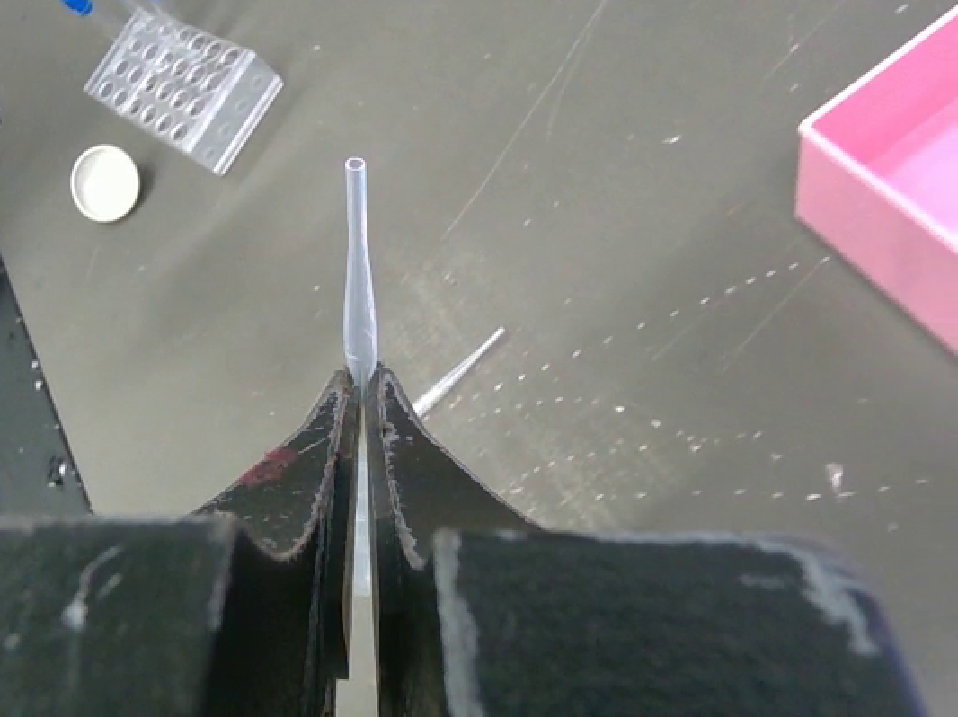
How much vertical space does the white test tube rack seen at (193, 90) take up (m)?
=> About 0.035 m
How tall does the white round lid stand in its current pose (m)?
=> About 0.023 m
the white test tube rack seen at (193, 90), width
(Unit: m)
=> About 0.077 m
